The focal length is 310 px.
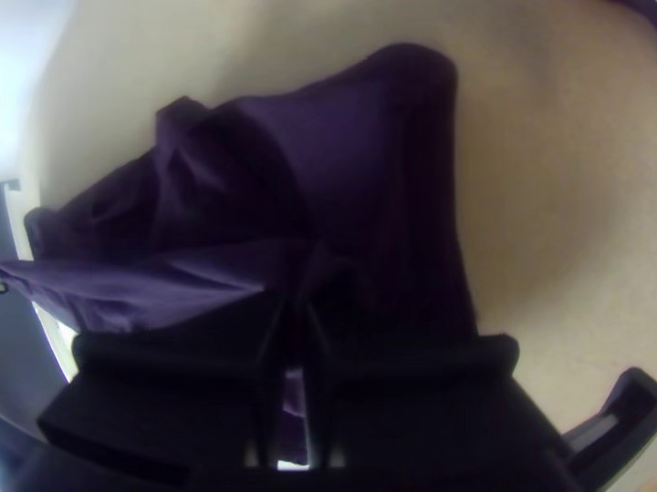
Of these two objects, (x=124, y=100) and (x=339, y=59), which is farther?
(x=124, y=100)

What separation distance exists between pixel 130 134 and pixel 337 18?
169 mm

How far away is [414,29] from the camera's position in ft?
0.314

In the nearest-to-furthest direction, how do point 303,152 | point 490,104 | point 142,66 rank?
point 490,104, point 303,152, point 142,66

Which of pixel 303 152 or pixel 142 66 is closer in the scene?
pixel 303 152

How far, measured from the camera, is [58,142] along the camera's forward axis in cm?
25.8

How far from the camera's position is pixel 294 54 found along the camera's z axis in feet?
0.388

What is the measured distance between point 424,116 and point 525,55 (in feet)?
0.160

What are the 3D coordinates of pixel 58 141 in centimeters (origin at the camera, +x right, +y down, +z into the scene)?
(-32.5, -11.7, 25.9)

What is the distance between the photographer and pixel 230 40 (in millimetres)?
129

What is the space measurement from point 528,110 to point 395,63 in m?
0.053

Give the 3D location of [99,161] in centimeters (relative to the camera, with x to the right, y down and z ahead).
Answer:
(-20.1, -6.9, 21.4)

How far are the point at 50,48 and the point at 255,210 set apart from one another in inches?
17.80

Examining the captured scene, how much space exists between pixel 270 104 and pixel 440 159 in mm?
72

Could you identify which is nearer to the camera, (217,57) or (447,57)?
(447,57)

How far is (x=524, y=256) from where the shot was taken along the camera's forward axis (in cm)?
10.5

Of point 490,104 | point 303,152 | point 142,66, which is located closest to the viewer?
point 490,104

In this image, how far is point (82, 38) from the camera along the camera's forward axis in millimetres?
192

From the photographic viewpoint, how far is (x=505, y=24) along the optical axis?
80 millimetres

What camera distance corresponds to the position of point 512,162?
0.320 feet

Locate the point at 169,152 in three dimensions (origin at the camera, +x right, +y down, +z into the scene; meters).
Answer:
(-0.083, -0.048, 0.144)

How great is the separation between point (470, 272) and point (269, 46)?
13.3cm

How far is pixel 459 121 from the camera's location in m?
0.102
